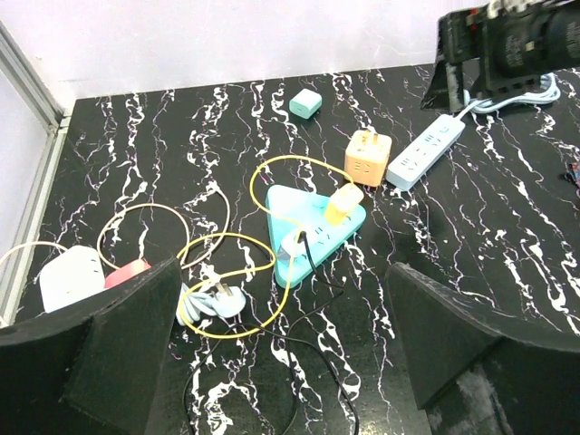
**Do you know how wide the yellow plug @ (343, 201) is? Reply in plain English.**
The real width of the yellow plug @ (343, 201) is roughly 31mm.

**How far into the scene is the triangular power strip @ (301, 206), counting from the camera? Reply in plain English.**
The triangular power strip @ (301, 206) sits 466mm from the camera.

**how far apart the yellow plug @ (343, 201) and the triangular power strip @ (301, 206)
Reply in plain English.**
The 3D distance between the yellow plug @ (343, 201) and the triangular power strip @ (301, 206) comes to 63mm.

